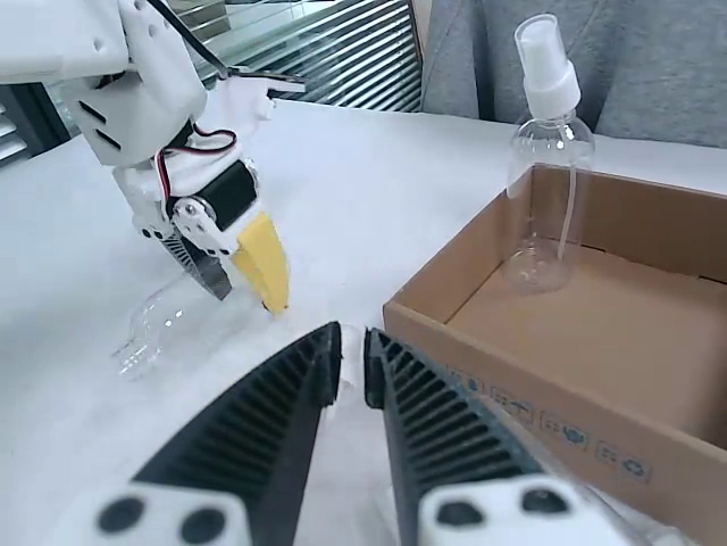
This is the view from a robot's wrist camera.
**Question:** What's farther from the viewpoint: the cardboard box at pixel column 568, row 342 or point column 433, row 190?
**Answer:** That would be point column 433, row 190.

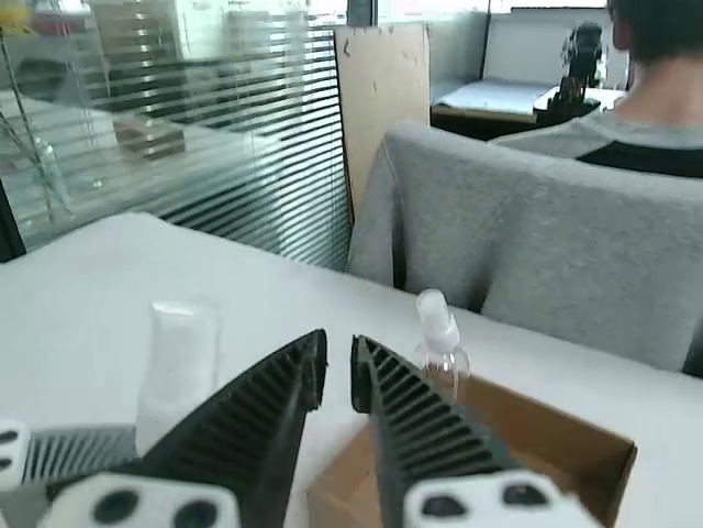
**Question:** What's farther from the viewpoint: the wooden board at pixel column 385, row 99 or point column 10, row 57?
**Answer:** That would be the wooden board at pixel column 385, row 99.

